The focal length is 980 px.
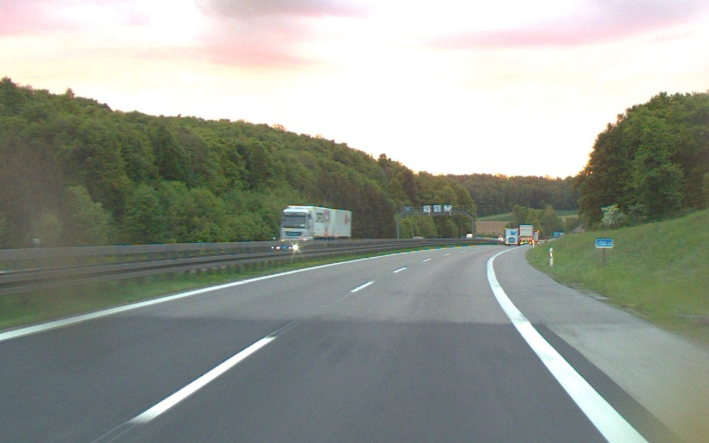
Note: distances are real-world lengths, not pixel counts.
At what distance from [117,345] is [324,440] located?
705 centimetres

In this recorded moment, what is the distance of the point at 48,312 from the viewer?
18.5 metres

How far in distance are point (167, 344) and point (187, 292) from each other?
11.6 meters

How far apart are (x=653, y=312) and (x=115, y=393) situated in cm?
1214

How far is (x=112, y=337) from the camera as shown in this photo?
1506 cm

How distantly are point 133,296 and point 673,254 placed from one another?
629 inches

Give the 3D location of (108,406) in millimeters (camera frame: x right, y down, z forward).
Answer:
(-2223, 1605, 9142)

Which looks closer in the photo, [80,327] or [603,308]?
[80,327]

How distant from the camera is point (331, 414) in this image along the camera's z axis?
8654 millimetres

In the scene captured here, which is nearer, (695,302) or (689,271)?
(695,302)

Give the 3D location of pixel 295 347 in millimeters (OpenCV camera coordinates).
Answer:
(-803, 1658, 13583)

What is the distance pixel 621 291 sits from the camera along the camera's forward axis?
25330mm

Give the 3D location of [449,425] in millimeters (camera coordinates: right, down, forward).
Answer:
(788, 1620, 8084)

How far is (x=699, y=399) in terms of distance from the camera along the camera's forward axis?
29.8 feet

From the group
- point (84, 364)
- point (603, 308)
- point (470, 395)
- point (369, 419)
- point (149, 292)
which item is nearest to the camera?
point (369, 419)

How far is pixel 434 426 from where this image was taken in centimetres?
791

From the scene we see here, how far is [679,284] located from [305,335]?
10048mm

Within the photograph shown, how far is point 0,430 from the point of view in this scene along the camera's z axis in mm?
8187

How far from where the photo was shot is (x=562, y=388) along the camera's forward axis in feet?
32.8

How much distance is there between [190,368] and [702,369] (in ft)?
19.6

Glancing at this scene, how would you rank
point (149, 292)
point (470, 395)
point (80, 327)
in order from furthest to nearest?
1. point (149, 292)
2. point (80, 327)
3. point (470, 395)

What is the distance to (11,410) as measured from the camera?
8.92 meters

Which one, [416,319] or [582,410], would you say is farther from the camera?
[416,319]
